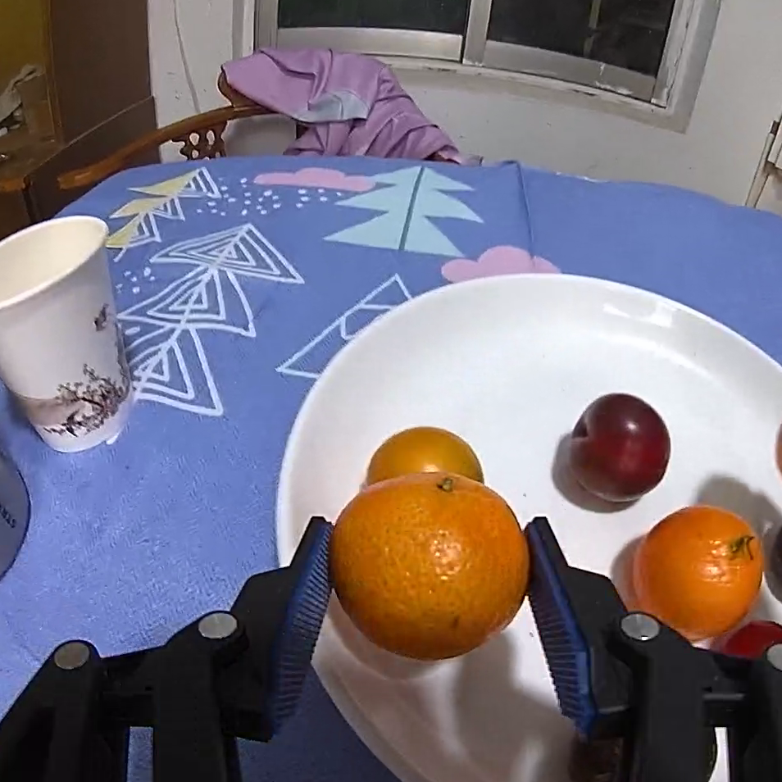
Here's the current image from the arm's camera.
To line the paper cup @ <35, 301> up horizontally with the orange @ <427, 552> in the image, which way should it slide, right or left? -> right
Pulling the paper cup @ <35, 301> toward the side edge of the photo it's farthest from: left or right? -> right
